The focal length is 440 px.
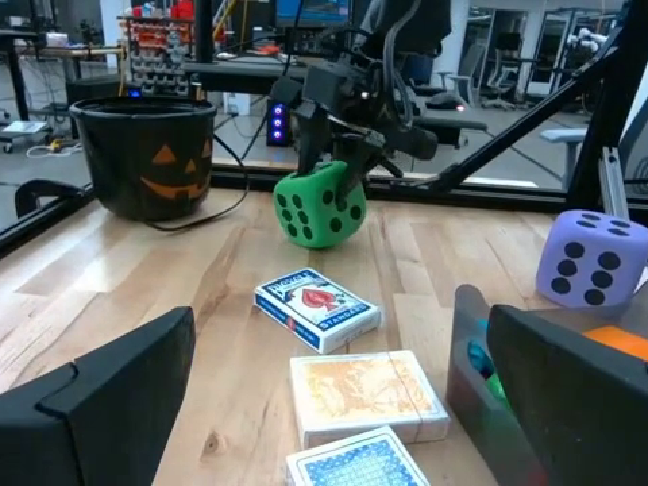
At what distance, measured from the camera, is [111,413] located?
0.226 feet

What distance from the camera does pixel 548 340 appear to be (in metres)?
0.08

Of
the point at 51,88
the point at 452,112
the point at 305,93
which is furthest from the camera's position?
the point at 51,88

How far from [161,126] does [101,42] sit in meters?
4.89

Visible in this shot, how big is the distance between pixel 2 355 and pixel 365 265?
1.135 feet

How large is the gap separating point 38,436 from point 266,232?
0.50 meters

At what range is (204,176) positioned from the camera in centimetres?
57.5

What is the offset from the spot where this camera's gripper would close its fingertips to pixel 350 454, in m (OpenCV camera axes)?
(0.009, 0.098, 0.133)

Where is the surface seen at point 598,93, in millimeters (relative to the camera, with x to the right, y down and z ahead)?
(394, -214, 642)

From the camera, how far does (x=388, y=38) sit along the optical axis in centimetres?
38.1

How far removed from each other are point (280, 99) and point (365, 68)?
0.345ft

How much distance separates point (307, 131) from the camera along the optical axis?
47.3 cm

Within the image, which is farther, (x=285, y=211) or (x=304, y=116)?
(x=285, y=211)

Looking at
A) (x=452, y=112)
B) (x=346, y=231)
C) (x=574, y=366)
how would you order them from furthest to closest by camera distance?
(x=452, y=112) > (x=346, y=231) > (x=574, y=366)

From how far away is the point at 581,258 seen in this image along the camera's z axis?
1.376ft

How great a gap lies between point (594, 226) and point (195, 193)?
0.45 meters

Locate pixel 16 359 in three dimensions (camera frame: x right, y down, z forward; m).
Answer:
(-0.229, 0.087, 0.312)

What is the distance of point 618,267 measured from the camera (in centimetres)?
40.5

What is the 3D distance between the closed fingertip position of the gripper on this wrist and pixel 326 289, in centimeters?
29.2

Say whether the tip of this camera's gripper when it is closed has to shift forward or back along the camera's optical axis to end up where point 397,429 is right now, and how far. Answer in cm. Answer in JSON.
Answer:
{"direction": "forward", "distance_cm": 16.1}

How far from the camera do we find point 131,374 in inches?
2.95

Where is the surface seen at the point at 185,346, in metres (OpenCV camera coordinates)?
(-0.032, 0.024, 0.098)

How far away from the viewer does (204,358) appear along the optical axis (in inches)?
13.07

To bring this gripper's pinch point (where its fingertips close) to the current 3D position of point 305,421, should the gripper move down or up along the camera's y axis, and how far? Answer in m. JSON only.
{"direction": "down", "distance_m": 0.088}

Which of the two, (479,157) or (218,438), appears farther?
(479,157)

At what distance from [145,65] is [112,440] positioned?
5.42 meters

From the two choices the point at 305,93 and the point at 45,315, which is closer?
the point at 45,315
